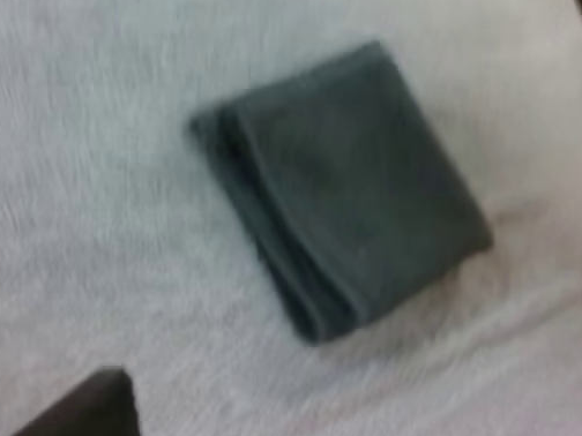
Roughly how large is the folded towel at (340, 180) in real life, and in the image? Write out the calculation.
Actual span ≈ 13.9 cm
Opposite edges: (287, 80), (403, 299)
Apparent span = √((403 - 287)² + (299 - 80)²) = 248 px
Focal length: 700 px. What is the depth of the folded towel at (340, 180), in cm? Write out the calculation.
Distance from the camera = focal length · actual span / apparent span = 700 · 13.9 / 248 = 39.2 cm
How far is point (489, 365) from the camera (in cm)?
41.2
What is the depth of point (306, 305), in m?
0.348
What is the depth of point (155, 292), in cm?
30.8
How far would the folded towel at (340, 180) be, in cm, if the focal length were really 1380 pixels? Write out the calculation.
Distance from the camera = focal length · actual span / apparent span = 1380 · 13.9 / 248 = 77.3 cm
